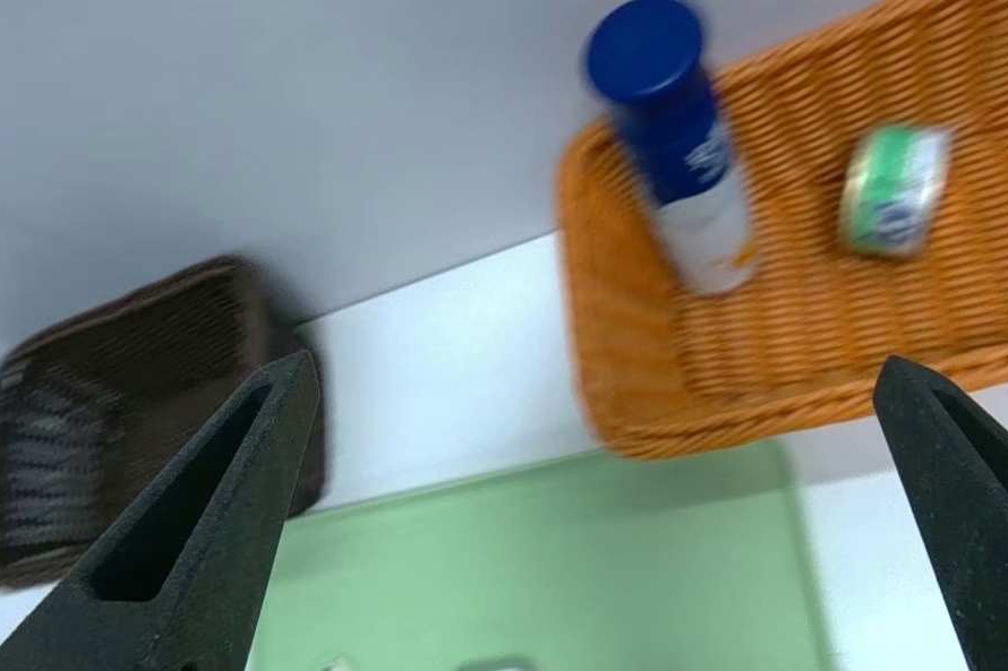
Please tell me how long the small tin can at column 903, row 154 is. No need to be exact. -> approximately 6 cm
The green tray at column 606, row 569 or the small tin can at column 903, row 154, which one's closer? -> the small tin can
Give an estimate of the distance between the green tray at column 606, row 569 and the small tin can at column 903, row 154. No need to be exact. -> approximately 26 cm
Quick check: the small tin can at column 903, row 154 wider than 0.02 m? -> yes
